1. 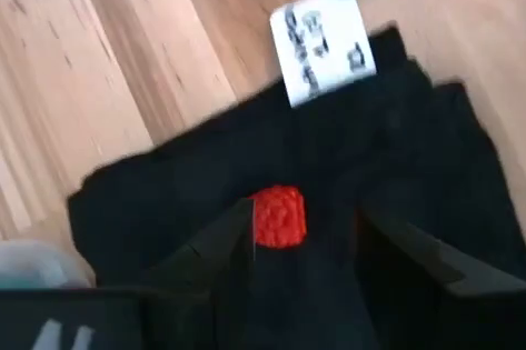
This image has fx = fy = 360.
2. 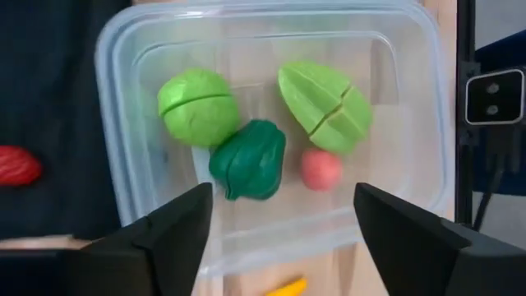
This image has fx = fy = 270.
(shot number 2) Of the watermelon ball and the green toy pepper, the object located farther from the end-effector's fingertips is the watermelon ball.
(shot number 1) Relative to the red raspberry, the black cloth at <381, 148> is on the right in the image.
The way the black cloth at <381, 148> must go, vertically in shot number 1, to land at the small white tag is up.
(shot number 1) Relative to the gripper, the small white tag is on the right.
